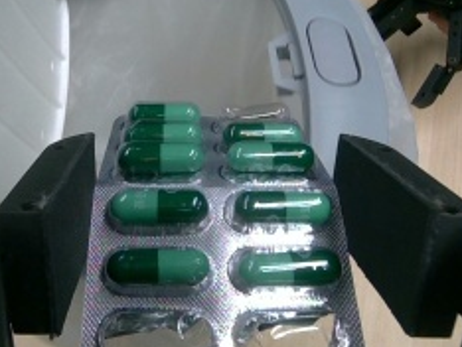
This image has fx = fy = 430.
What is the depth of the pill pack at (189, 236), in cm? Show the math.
True size ≈ 5.0 cm
Edge pixels: (91, 236), (344, 236)
Size in the image = 344 - 91 = 253 px
Distance = focal length * true size / size in the image = 430 * 5.0 / 253 = 8.5 cm
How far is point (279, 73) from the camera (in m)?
0.206
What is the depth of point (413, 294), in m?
0.073
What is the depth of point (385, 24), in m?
0.416
